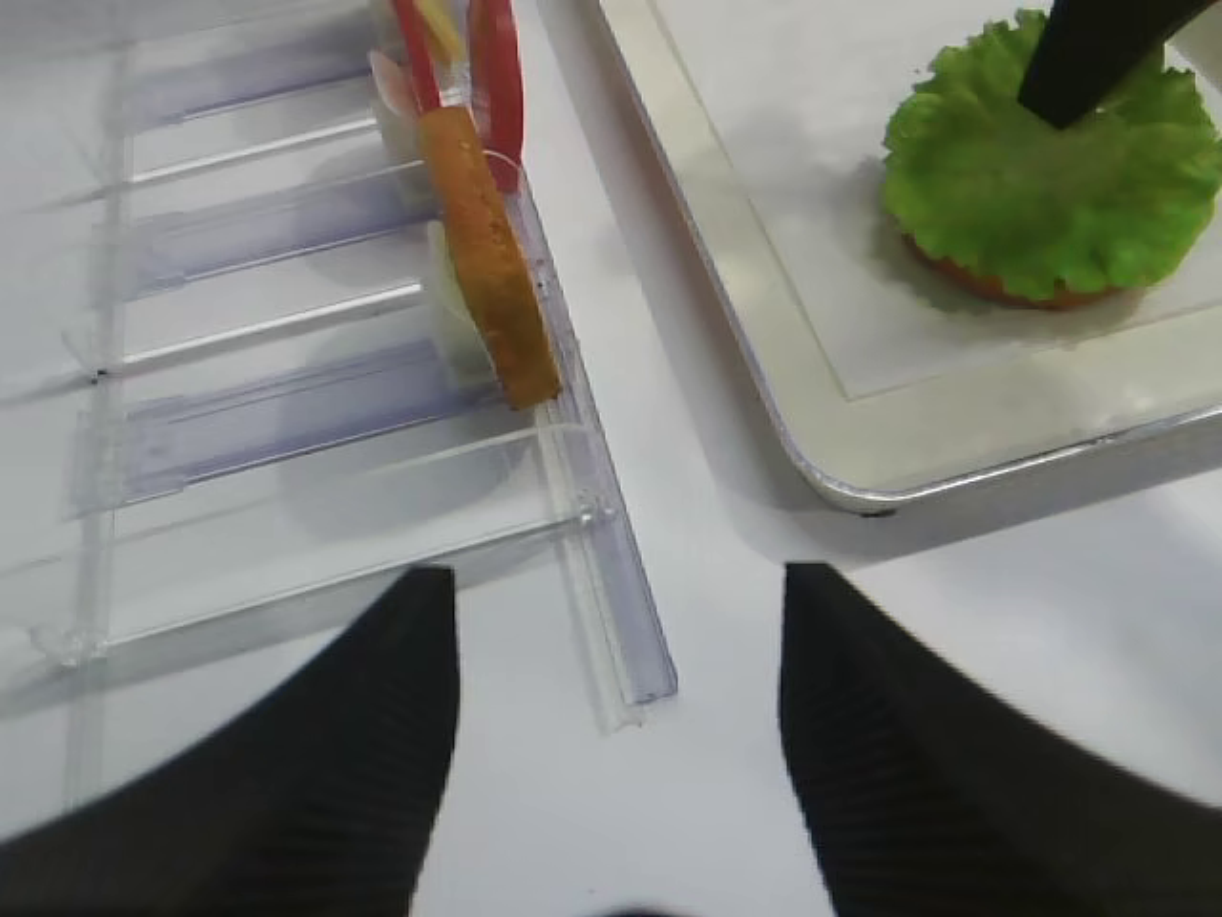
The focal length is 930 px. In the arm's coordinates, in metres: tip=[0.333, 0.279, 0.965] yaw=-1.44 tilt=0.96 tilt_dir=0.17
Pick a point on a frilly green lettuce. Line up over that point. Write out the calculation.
Frilly green lettuce: pixel (1096, 205)
Where the gripper would land: (647, 855)
Error right in the picture ≈ 0.168 m
Error up in the picture ≈ 0.205 m
Picture right, in the arm's axes = (cos(yaw), sin(yaw)) = (cos(-1.44), sin(-1.44)) = (0.130, -0.991)
Picture up, in the arm's axes = (-sin(yaw), cos(yaw)) = (0.991, 0.130)
Move = error right · picture right + error up · picture up = 0.168 · (0.130, -0.991) + 0.205 · (0.991, 0.130) = (0.225, -0.140) m
New position = tip + move = (0.333, 0.279) + (0.225, -0.140) = (0.558, 0.139) m
Distance to move = √(0.225² + (-0.140)²) = 0.265 m
Lined up before the move (within 0.02 m)? 0.265 ≥ 0.02, so no
